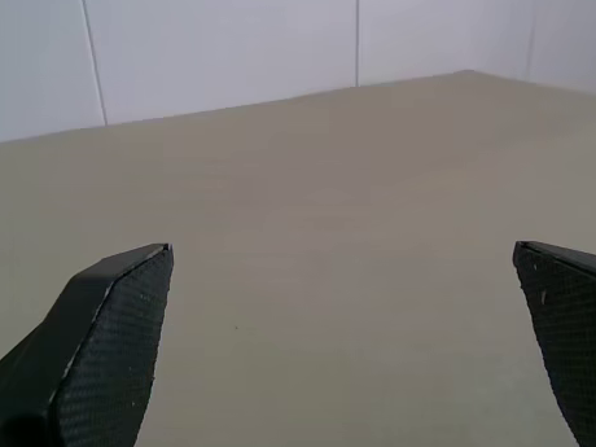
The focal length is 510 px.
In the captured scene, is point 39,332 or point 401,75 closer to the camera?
point 39,332

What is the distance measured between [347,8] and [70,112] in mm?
402

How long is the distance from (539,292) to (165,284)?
0.234 feet

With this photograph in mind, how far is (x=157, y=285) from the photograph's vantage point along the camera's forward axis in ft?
0.312

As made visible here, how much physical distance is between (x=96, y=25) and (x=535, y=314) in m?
0.566

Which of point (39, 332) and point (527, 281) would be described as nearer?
point (39, 332)

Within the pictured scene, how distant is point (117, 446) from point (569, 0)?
0.974 m

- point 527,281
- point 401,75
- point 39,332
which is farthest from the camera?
point 401,75

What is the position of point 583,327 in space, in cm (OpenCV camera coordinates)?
(4.5, 1.6, 8.1)

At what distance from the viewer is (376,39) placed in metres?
0.757

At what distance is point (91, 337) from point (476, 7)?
2.853ft

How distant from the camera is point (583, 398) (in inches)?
3.20

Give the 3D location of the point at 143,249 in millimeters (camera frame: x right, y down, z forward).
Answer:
(-30, 5, 97)

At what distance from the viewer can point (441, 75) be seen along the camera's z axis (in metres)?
0.818

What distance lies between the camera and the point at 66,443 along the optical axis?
60 mm

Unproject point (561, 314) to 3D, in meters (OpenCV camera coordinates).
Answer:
(0.045, 0.015, 0.087)

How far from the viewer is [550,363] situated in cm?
9.3

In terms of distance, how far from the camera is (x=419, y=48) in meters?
0.791

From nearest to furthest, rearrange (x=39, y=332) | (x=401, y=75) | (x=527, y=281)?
(x=39, y=332) → (x=527, y=281) → (x=401, y=75)

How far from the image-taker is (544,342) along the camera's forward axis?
9.4 centimetres

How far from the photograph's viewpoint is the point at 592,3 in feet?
2.751
